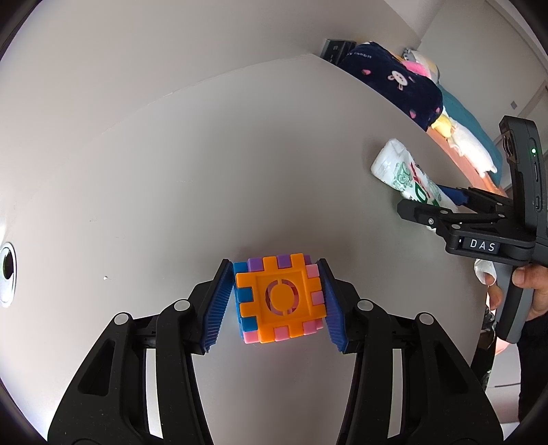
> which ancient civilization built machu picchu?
machu picchu was built by the inca.
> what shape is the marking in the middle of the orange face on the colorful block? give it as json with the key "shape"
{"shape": "circle"}
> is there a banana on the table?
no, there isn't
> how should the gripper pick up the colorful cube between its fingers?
line the fingers up with two opposite sides and close gently until it's held firmly.
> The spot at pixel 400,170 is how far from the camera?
Around 6.4 inches.
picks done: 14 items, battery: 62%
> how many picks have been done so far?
14 items have been picked so far.
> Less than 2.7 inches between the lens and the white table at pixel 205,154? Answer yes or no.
No
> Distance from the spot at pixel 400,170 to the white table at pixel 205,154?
Approximately 6.7 inches.
